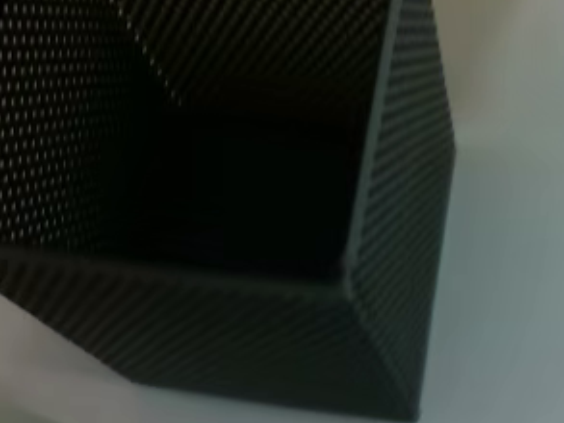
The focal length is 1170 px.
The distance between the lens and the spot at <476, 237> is 11.0 inches.
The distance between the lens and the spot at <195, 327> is 8.2 inches.
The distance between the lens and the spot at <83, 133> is 9.7 inches.
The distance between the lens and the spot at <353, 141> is 11.5 inches.
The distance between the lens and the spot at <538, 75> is 11.4 inches.
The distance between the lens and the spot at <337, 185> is 11.4 inches.
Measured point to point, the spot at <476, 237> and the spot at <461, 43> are 2.1 inches apart.
